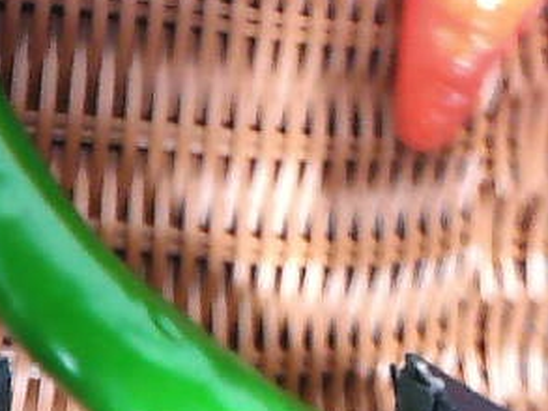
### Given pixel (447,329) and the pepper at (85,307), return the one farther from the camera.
Pixel (447,329).

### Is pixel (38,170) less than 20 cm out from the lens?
Yes.

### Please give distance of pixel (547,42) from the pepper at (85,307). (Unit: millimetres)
~110 mm.

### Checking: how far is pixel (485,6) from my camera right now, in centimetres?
~16.2 cm.

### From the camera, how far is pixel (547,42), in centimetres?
~18.1 cm.

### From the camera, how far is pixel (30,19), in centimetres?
~15.6 cm.

